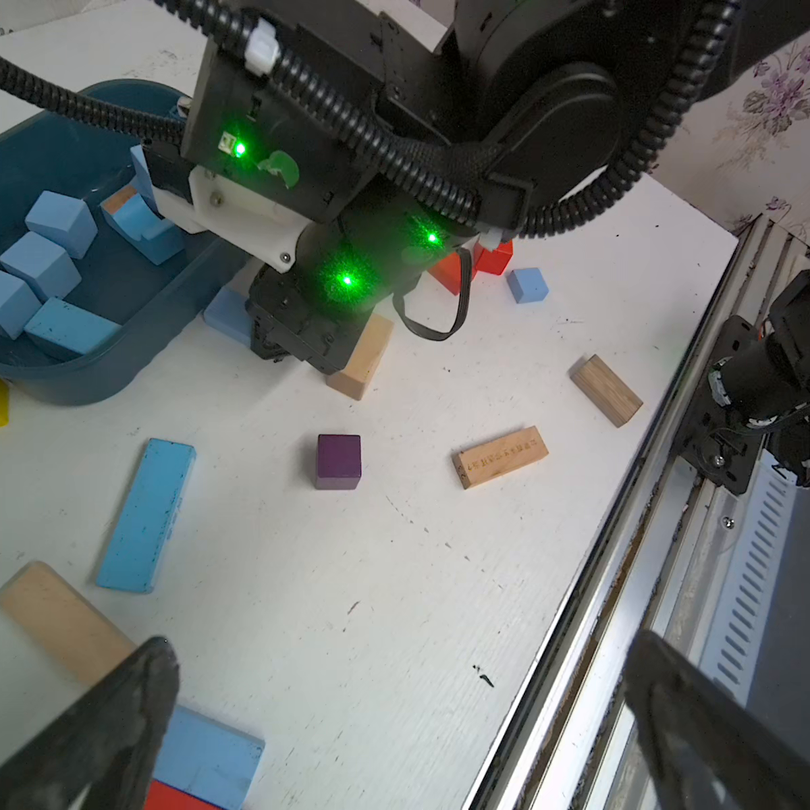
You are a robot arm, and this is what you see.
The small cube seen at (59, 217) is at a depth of 336 mm.
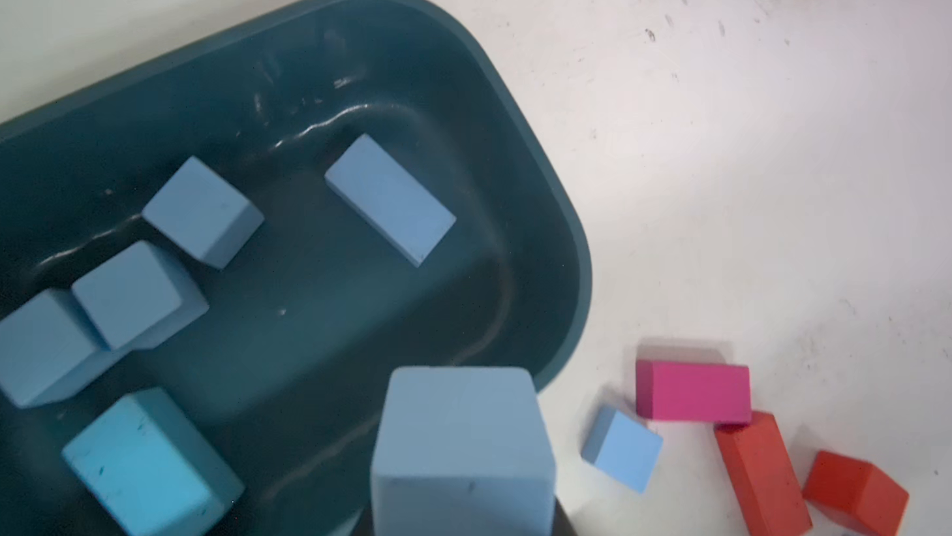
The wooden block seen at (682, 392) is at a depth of 232 mm.
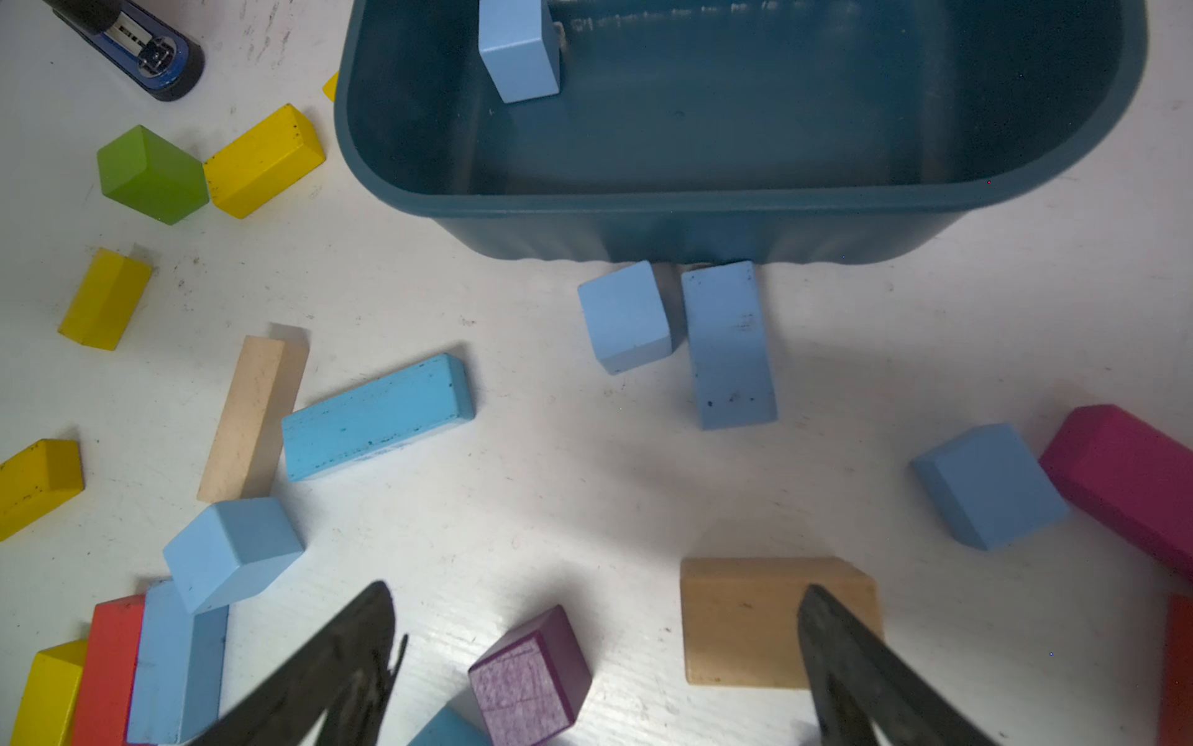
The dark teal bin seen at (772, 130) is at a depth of 189 mm.
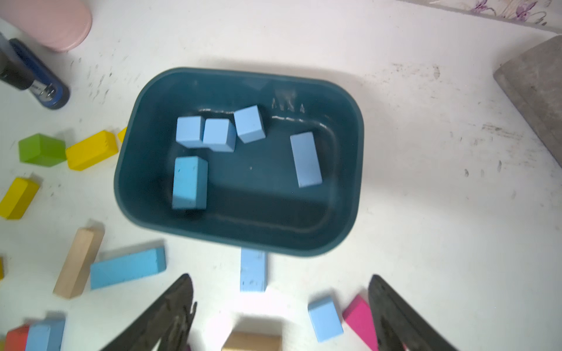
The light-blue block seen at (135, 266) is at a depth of 237 mm.
